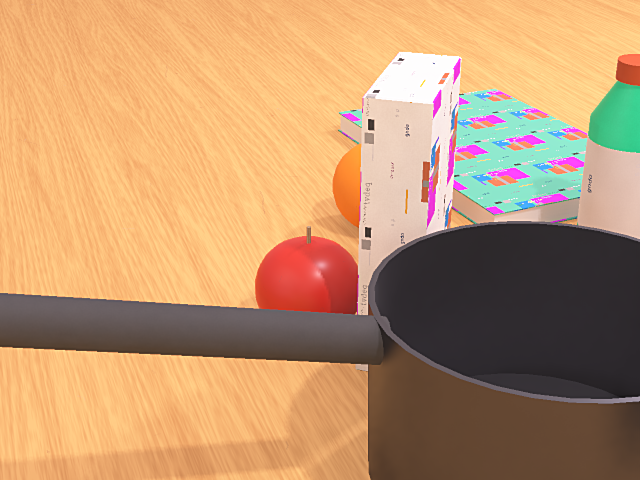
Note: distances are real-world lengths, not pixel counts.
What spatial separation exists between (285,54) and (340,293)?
2.072 ft

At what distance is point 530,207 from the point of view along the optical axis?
78.0 cm

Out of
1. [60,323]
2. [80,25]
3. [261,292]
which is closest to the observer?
[60,323]

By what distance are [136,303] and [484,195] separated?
40.8 centimetres

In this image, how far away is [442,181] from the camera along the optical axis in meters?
0.599

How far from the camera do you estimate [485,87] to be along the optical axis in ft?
3.593

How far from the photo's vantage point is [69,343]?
435 mm

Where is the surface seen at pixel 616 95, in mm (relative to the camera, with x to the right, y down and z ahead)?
(195, -95, 711)

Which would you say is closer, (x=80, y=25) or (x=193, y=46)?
(x=193, y=46)

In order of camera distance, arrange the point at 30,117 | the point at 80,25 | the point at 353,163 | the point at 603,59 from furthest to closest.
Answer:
the point at 80,25
the point at 603,59
the point at 30,117
the point at 353,163

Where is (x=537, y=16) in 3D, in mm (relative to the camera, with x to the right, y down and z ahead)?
(274, -282, 1365)

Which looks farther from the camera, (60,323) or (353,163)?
(353,163)

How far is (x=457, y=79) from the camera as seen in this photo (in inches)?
23.83

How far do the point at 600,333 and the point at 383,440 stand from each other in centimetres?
15.6

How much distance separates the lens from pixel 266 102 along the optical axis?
1046mm

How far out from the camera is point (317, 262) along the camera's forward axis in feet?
2.016

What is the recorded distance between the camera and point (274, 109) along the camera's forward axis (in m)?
1.028

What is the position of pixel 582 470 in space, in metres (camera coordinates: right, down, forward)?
(0.105, 0.092, 0.432)

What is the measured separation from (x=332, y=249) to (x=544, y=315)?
0.126 m

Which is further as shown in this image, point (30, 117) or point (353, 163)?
point (30, 117)

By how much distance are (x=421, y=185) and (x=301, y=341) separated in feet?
0.437

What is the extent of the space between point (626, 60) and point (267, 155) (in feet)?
1.070

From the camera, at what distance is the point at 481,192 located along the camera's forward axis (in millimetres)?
803
